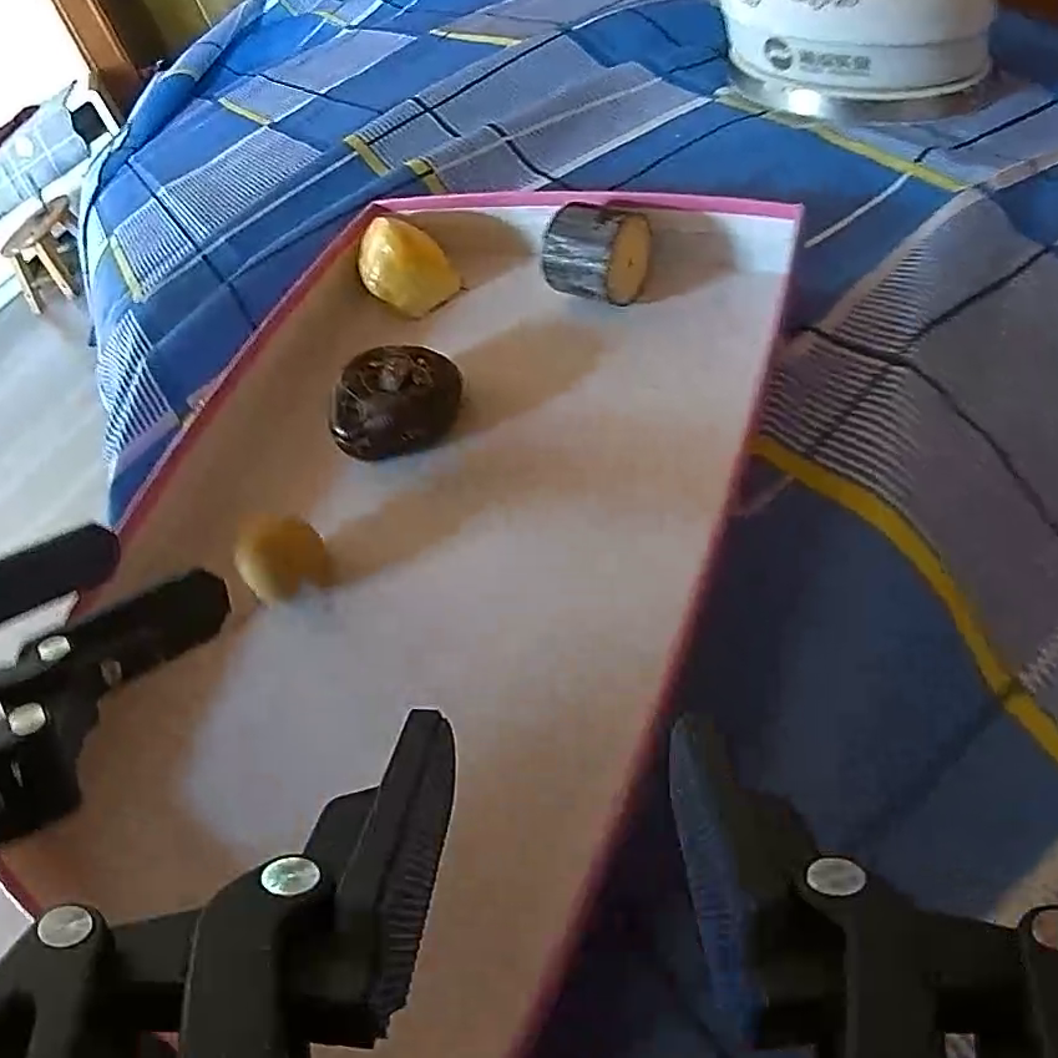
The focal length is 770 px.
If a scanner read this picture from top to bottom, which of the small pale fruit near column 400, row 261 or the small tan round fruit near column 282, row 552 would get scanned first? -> The small pale fruit
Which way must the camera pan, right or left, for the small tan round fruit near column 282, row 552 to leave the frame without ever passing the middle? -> Right
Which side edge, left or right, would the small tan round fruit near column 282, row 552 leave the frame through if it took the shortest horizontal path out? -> Left
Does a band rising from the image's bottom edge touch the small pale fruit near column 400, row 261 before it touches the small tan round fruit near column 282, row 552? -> No
